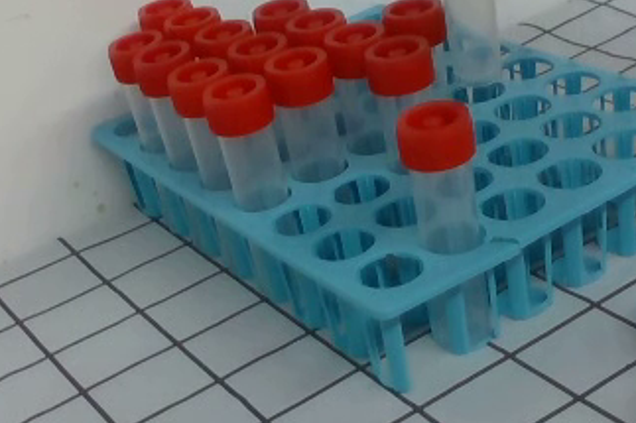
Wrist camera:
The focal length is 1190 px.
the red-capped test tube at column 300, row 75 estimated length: 6.0 centimetres
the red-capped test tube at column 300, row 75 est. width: 2.6 centimetres
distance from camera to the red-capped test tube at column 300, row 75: 51.8 centimetres
